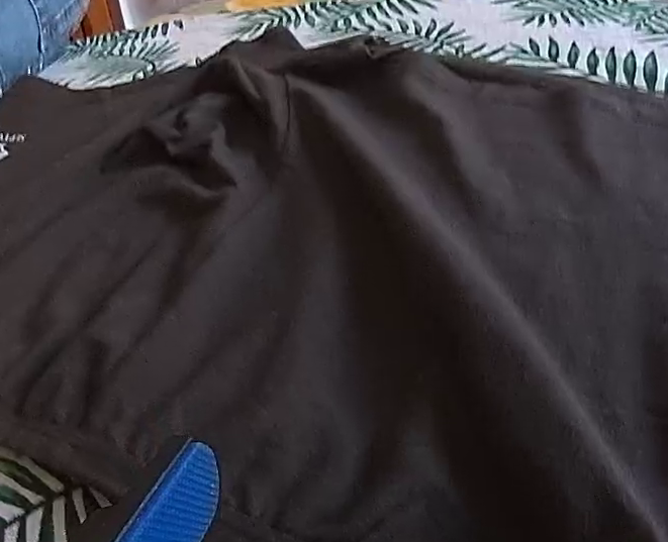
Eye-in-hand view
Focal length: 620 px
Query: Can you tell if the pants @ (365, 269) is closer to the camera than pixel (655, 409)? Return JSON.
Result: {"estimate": false}
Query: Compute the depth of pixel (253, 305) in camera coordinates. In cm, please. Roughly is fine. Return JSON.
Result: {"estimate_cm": 20}
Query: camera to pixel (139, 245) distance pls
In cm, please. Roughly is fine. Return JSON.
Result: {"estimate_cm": 24}
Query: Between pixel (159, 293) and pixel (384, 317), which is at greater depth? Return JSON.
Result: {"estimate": "pixel (159, 293)"}
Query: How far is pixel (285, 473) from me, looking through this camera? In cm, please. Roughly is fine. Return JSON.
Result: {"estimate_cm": 15}
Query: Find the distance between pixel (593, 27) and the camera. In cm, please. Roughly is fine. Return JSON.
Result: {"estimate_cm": 37}
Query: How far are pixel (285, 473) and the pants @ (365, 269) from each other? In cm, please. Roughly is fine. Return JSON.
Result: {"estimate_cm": 7}
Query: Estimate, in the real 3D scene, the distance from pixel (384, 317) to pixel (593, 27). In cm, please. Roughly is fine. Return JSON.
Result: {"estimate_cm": 29}
